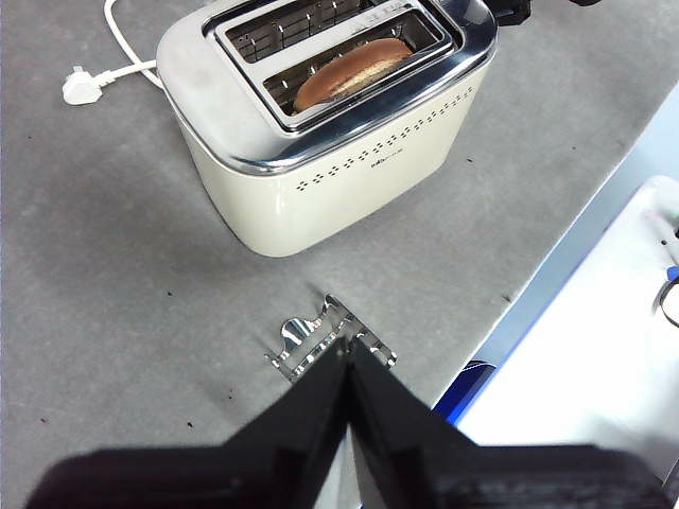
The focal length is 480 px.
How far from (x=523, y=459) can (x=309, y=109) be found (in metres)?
0.300

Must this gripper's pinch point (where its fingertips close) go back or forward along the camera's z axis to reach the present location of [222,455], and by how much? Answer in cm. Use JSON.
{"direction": "back", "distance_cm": 7.6}

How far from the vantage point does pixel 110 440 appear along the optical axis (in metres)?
0.411

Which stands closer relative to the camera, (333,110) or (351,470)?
(333,110)

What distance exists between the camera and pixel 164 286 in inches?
18.24

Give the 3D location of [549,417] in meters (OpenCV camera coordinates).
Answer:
(0.186, 0.150, 0.448)

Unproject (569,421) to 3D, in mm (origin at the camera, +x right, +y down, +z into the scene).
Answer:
(205, 154, 448)

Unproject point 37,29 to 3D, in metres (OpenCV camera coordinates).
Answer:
(-0.363, -0.265, 0.563)

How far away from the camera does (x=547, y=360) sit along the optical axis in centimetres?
46.7

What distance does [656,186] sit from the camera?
0.550 m

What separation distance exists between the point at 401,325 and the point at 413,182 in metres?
0.146

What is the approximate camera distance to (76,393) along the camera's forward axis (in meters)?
0.422

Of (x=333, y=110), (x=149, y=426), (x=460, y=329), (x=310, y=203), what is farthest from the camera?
(x=460, y=329)

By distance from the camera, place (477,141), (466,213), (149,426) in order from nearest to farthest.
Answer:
(149,426) < (466,213) < (477,141)

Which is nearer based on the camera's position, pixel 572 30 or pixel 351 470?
pixel 351 470

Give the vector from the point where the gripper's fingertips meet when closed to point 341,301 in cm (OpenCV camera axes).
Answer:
(-0.6, 1.9, 33.9)

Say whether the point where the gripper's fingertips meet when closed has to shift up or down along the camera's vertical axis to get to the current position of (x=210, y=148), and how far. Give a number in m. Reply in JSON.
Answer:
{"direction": "up", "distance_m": 0.096}

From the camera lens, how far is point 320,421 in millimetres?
87

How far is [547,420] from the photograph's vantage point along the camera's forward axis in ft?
1.465

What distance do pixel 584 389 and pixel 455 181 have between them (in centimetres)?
24.5

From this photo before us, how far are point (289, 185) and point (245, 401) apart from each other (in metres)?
0.210

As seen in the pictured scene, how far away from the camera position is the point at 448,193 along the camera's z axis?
1.726 feet

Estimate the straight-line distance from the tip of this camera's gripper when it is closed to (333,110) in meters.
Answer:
0.232

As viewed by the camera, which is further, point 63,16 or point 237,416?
point 63,16

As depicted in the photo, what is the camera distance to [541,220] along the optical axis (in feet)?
1.713

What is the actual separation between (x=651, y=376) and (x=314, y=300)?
1.100 feet

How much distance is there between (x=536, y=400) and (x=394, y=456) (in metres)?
0.430
